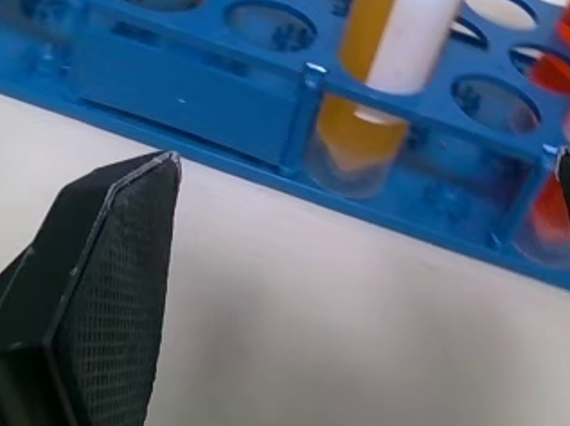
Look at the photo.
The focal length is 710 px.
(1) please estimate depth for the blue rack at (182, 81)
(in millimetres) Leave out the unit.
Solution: 203
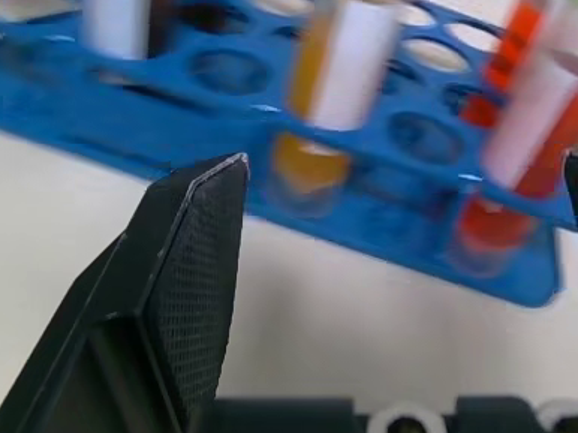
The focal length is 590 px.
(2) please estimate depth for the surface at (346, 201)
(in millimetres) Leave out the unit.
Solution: 220
